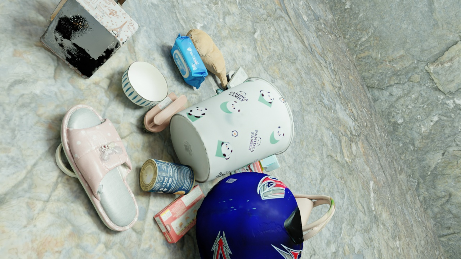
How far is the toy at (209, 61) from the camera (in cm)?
108.5
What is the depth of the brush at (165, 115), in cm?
85.1
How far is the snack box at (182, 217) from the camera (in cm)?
81.0
